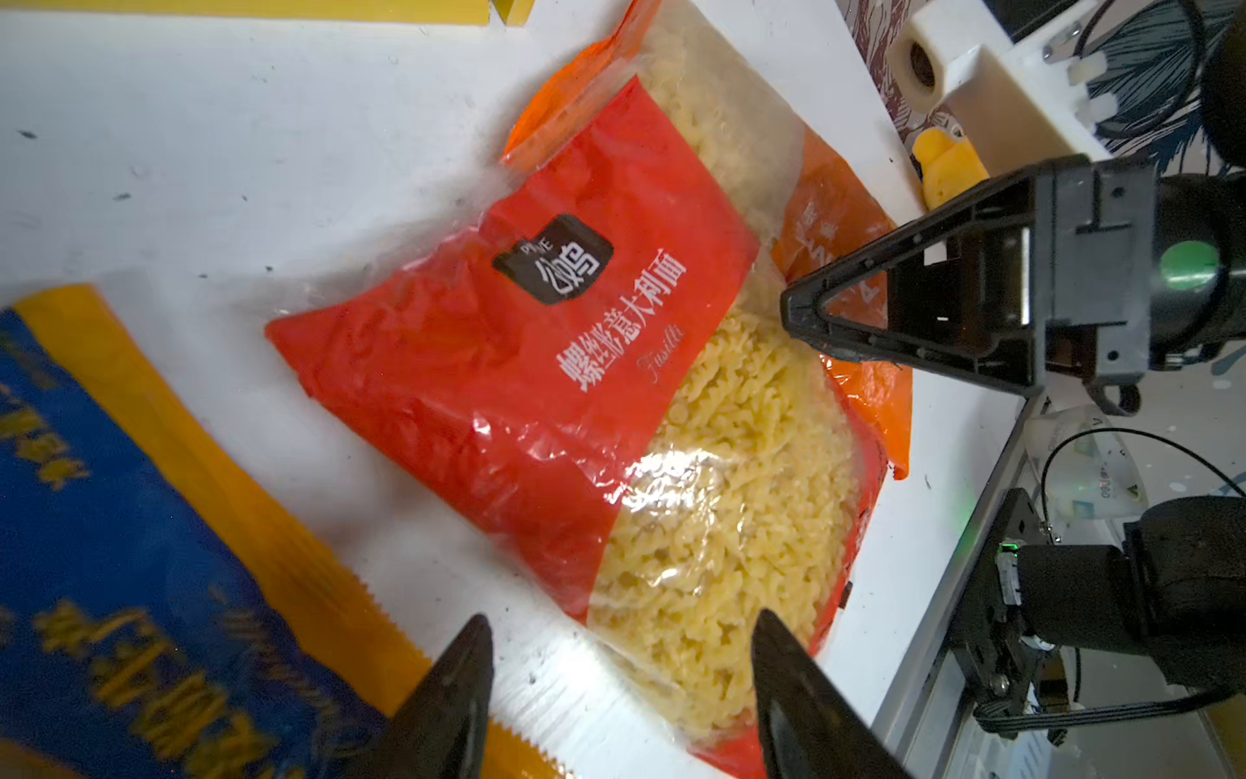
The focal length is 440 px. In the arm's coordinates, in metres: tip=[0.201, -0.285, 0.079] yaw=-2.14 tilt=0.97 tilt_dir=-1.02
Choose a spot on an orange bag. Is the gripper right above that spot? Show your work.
Orange bag: pixel (794, 187)
Where the gripper would land: (512, 604)
Gap right in the picture: about 0.128 m
Gap up in the picture: about 0.196 m
Picture right, in the arm's axes = (cos(yaw), sin(yaw)) = (cos(-2.14), sin(-2.14)) = (-0.539, -0.842)
Picture up, in the arm's axes = (-sin(yaw), cos(yaw)) = (0.842, -0.539)
Move = gap right * picture right + gap up * picture up = 0.128 * (-0.539, -0.842) + 0.196 * (0.842, -0.539) = (0.096, -0.213) m
Target = tip + move = (0.201, -0.285) + (0.096, -0.213) = (0.297, -0.498) m
Length of the move = sqrt(0.096^2 + (-0.213)^2) = 0.234 m
Lined up (within 0.02 m)? 0.234 >= 0.02, so no
